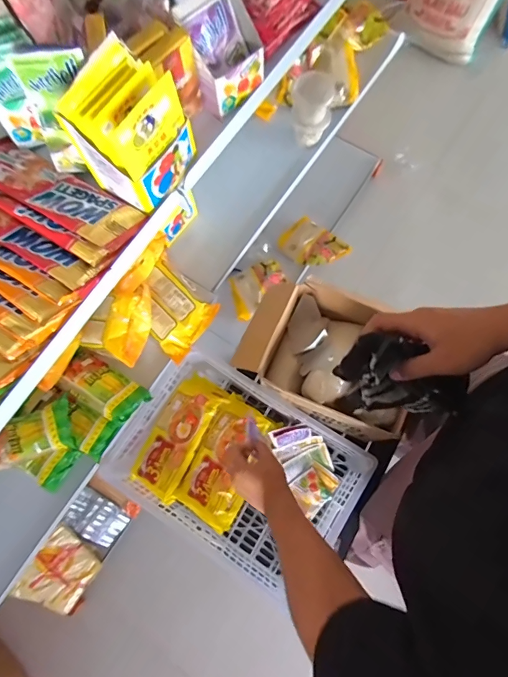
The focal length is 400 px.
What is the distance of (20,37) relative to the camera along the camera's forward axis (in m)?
0.460

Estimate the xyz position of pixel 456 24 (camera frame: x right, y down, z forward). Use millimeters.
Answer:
(771, -1195, 1507)

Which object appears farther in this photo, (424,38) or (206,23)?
(424,38)

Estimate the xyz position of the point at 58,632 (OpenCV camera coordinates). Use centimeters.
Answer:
(-65.3, 98.4, 132.6)

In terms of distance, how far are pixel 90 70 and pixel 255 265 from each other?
895mm

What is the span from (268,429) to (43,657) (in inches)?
45.26

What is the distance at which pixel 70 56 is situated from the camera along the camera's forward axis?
0.415 metres

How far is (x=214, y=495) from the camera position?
78.7cm

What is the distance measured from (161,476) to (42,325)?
17.64 inches

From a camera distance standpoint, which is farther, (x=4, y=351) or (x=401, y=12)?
(x=401, y=12)

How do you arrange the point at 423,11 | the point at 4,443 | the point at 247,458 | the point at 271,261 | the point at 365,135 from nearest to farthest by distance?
the point at 247,458 < the point at 4,443 < the point at 271,261 < the point at 423,11 < the point at 365,135

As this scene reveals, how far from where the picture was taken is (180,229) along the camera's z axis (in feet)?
2.895

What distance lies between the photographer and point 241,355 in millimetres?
798

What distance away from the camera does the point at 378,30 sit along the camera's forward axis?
1003 millimetres

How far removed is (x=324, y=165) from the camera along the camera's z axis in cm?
162.5

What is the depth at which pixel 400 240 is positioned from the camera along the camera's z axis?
7.633 feet

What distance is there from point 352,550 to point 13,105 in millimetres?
1100

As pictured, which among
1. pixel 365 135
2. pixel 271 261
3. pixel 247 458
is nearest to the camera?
pixel 247 458

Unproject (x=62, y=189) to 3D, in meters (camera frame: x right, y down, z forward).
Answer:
(-0.249, -0.194, 0.515)

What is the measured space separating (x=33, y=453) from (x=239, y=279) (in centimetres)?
75.1

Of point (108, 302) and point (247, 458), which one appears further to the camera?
point (108, 302)

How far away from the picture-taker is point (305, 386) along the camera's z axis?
0.742 m

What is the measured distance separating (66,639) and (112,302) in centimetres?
137.5
